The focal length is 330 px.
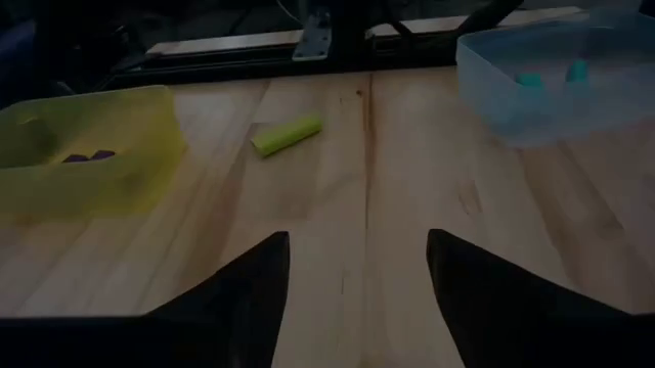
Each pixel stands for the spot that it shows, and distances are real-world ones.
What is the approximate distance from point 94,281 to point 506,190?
13.33 inches

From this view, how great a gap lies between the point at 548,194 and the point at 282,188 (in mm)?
223

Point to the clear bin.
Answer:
(513,112)

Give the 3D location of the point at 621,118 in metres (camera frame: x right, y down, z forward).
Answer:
(0.273, -0.065, 0.306)

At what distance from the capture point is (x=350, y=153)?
331 mm

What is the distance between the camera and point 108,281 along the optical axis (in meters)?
0.256

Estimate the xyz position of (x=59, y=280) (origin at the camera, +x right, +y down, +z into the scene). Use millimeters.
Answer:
(-216, 75, 263)

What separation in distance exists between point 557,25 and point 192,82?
47.8 cm

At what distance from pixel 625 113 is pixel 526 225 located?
169 millimetres

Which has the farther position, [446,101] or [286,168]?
[446,101]

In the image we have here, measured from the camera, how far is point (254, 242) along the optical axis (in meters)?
0.267

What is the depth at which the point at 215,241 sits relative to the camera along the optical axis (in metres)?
0.272

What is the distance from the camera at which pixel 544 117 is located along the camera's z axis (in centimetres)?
28.3

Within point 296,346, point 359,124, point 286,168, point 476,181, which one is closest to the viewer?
point 296,346

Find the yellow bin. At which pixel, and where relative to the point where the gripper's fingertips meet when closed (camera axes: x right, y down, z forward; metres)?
(133,175), offset (-0.180, -0.029, 0.176)

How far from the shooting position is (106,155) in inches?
14.09

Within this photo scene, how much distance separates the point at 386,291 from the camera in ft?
0.730

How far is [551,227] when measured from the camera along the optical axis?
9.53 inches

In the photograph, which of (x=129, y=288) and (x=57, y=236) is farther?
(x=57, y=236)
